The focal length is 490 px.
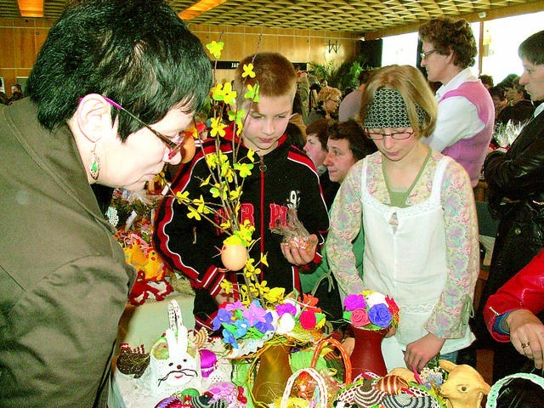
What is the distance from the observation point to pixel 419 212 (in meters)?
1.61

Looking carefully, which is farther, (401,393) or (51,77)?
(401,393)

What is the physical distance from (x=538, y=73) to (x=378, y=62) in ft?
44.0

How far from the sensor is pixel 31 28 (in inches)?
517

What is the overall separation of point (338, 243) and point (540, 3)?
9982mm

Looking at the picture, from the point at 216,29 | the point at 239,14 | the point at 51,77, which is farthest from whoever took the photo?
the point at 216,29

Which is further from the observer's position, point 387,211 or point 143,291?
point 143,291

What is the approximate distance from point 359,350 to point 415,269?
506 millimetres

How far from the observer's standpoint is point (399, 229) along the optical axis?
1.64m

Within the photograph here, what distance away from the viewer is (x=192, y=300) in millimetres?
2203

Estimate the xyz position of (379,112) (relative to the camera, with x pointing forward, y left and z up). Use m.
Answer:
(1.65, -0.36, 0.31)

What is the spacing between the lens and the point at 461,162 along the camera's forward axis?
8.84ft

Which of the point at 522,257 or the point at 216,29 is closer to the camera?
the point at 522,257

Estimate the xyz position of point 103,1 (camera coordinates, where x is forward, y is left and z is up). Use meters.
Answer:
(0.82, 0.28, 0.34)

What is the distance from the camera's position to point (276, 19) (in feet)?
43.3

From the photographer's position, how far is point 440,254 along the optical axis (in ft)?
5.51

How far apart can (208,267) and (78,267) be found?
109 centimetres

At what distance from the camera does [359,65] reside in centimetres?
1516

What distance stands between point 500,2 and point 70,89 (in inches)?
433

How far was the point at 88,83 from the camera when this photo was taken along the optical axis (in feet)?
2.61

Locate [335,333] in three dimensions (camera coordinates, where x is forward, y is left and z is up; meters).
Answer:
(1.52, -0.20, -0.40)

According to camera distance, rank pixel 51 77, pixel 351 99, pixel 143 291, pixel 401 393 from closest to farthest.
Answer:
pixel 51 77, pixel 401 393, pixel 143 291, pixel 351 99

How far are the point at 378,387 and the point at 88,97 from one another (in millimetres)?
836
